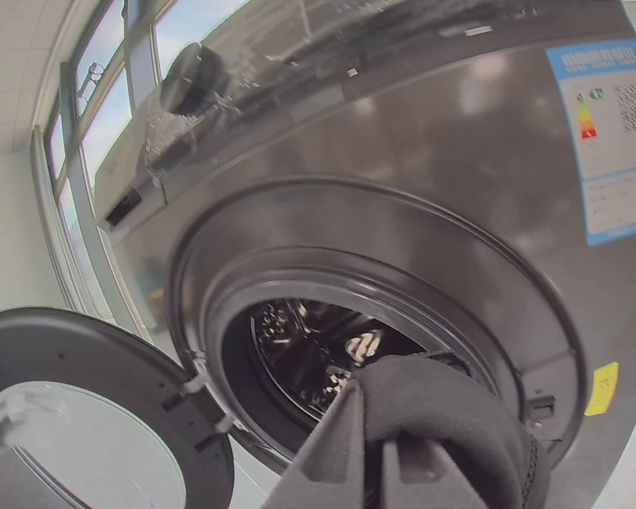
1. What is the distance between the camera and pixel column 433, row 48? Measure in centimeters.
10 cm
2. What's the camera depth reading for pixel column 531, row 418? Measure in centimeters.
15 cm
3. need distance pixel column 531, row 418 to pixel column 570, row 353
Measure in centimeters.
7 cm
